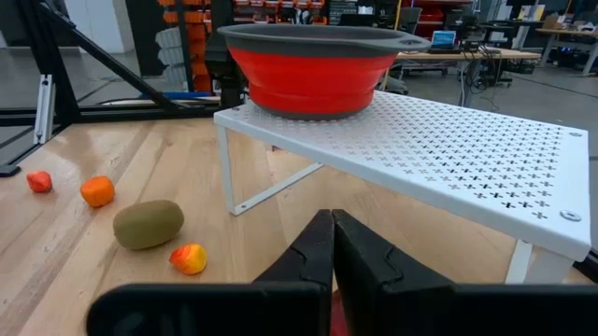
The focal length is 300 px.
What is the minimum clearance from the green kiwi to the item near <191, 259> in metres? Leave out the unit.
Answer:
0.031
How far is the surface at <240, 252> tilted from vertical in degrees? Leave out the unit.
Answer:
90
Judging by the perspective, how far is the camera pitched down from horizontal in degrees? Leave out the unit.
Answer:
29
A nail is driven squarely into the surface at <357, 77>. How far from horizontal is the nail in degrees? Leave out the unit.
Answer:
26
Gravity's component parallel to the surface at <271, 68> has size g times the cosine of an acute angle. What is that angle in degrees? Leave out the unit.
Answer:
25
